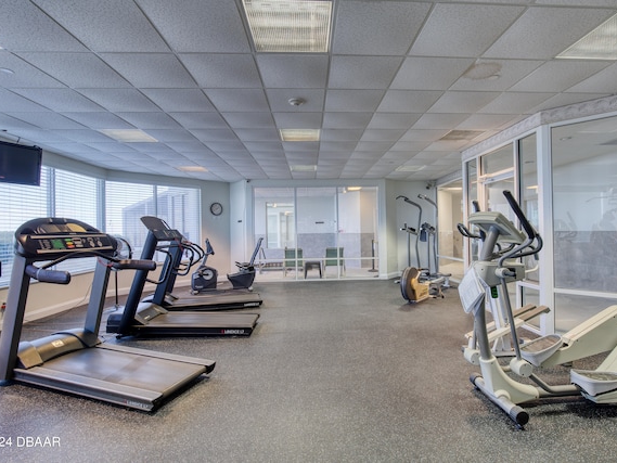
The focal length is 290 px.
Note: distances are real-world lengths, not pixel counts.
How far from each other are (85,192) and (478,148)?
753 centimetres

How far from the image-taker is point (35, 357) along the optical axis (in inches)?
106

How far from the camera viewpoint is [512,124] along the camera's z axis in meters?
3.91

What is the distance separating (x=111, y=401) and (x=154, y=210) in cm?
574

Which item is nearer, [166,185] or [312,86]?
[312,86]

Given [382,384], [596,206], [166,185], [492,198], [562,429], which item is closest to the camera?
[562,429]

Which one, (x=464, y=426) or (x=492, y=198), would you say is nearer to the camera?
(x=464, y=426)

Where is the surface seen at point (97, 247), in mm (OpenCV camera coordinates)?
(-2010, 154, 2852)

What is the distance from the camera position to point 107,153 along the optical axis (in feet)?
17.3

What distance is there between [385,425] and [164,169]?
6583 mm

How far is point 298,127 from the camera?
13.1 feet

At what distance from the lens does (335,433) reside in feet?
6.33

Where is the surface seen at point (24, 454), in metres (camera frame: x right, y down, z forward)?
(-1.73, 1.37, 1.85)

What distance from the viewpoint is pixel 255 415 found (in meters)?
2.15

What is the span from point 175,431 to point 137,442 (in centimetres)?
22

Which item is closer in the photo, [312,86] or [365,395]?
[365,395]

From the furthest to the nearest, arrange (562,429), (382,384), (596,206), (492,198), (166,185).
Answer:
(166,185), (492,198), (596,206), (382,384), (562,429)

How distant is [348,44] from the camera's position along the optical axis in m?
2.24

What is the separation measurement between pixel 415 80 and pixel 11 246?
601cm

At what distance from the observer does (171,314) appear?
431 centimetres

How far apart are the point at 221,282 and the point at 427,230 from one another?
552 centimetres

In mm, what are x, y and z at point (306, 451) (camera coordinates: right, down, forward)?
(-7, 1352, 1780)

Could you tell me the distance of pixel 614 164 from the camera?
3.22m
